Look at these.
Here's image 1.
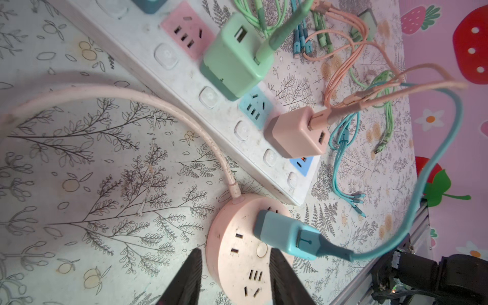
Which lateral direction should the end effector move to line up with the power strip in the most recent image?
left

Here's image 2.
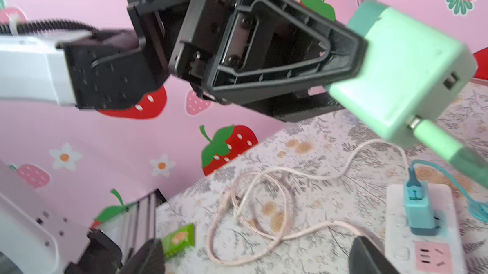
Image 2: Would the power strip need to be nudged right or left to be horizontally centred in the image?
left

